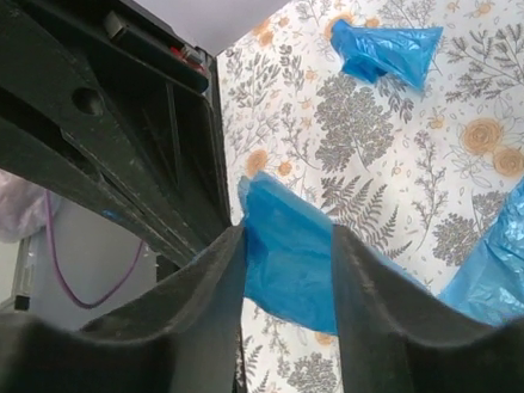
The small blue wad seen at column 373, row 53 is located 450 mm from the end effector's fingertips.
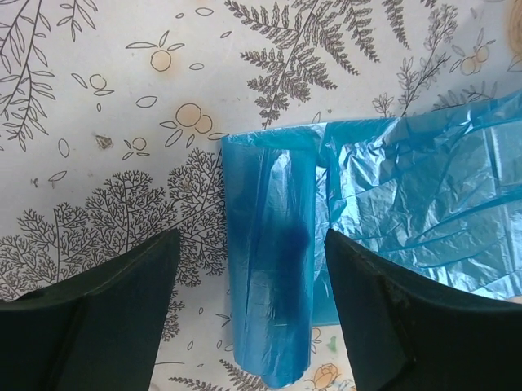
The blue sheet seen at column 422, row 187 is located 104 mm from the end effector's fingertips.
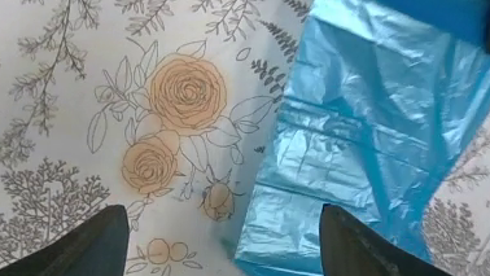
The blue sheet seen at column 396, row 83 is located 116 mm from the end effector's fingertips.
